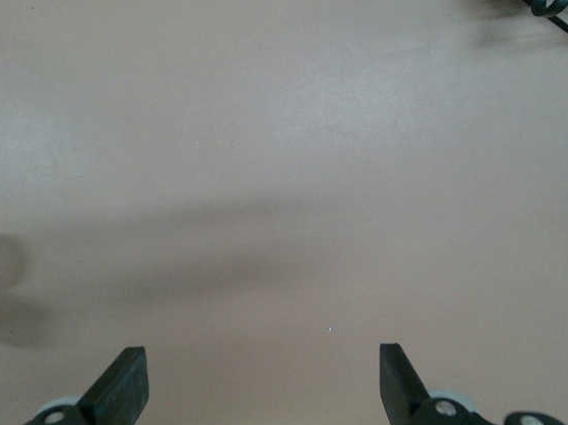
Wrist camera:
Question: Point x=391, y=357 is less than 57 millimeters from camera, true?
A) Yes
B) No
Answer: B

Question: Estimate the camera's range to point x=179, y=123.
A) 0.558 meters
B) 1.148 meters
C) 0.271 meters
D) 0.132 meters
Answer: A

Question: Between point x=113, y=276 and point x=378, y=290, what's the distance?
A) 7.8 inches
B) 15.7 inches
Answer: B

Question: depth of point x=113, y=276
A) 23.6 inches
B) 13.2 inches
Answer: A

